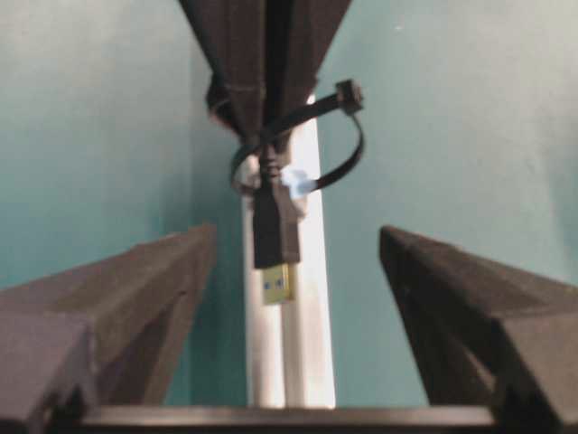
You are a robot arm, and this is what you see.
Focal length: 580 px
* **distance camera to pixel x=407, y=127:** 266 millimeters
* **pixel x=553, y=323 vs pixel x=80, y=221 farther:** Pixel x=80, y=221
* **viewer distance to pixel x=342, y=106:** 149 millimeters
